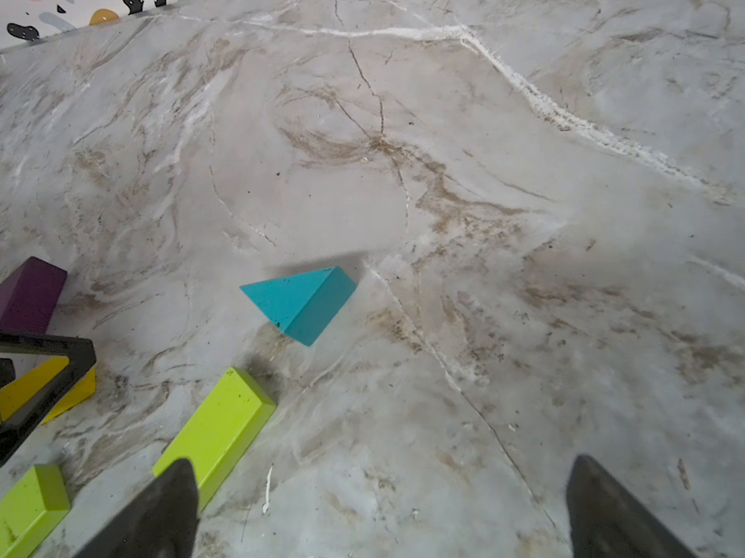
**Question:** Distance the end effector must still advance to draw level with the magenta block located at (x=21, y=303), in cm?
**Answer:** 17.6 centimetres

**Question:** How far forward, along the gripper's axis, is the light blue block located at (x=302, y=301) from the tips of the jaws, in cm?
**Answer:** 11.4 centimetres

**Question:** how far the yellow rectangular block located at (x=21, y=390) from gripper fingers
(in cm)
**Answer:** 24.1 centimetres

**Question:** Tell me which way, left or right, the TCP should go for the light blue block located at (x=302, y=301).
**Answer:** Left

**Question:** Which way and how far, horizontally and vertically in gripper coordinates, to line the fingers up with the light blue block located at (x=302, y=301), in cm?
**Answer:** Left 4.2 centimetres / down 3.2 centimetres

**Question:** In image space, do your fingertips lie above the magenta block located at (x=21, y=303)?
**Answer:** No

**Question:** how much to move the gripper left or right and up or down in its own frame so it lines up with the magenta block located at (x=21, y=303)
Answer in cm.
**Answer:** Left 25.0 centimetres / down 7.8 centimetres

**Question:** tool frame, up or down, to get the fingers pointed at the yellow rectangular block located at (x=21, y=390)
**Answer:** Down

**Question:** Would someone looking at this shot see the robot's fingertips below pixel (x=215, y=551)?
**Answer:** No

